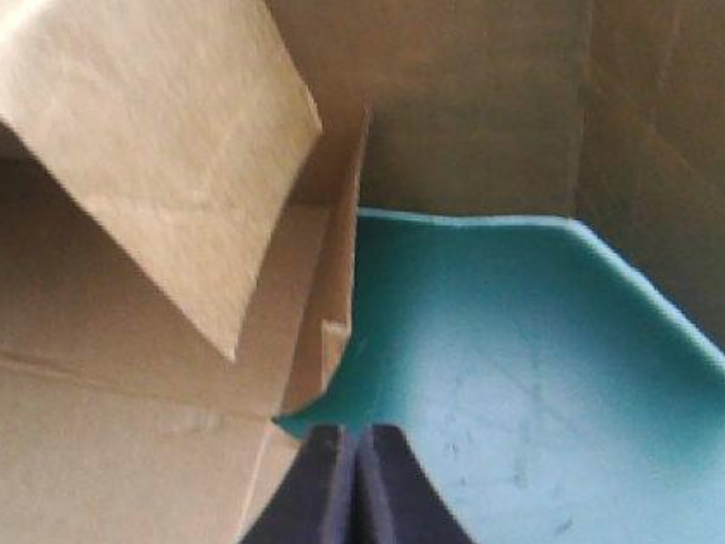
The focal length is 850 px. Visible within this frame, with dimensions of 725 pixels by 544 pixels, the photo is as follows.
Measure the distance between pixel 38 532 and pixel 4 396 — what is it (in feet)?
0.209

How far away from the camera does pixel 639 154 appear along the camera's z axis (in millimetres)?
288

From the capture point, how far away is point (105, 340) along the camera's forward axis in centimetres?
37.8

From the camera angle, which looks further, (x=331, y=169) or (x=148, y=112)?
(x=331, y=169)

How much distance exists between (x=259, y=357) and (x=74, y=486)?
0.301 feet

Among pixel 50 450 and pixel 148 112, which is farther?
pixel 50 450

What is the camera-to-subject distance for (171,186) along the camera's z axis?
0.829ft

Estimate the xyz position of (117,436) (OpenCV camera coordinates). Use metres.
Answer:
(-0.103, 0.069, 0.358)

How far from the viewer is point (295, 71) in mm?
299

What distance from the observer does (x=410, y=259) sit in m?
0.370

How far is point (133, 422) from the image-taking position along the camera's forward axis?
1.179ft

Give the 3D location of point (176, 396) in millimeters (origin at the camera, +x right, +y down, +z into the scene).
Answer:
(-79, 53, 361)

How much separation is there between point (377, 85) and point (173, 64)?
8.2 centimetres

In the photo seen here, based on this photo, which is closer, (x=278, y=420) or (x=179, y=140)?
(x=179, y=140)

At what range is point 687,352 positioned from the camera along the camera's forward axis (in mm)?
334

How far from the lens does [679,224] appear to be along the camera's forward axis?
0.975 feet

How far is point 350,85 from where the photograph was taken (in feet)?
0.980

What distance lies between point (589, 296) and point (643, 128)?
92 millimetres

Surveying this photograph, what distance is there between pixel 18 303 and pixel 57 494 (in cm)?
9.4

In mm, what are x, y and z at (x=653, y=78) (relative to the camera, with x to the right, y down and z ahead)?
(86, -57, 254)

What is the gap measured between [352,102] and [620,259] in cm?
13.2
